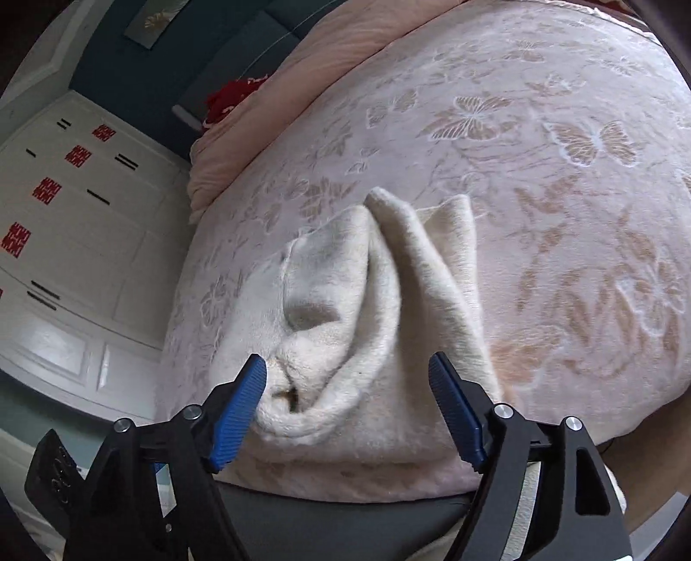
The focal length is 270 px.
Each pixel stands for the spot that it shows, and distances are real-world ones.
Question: What distance separates pixel x=397, y=291 from pixel x=290, y=465?
Answer: About 21.1 cm.

Question: Is pixel x=229, y=453 or pixel x=290, y=465 the nearer one?
Answer: Pixel x=229, y=453.

Question: Checking: how far is pixel x=473, y=174 from pixel x=289, y=467?
Answer: About 35.8 cm.

Question: Tell me: pixel x=343, y=167 or pixel x=289, y=467, which is nearer the camera?
Answer: Pixel x=289, y=467.

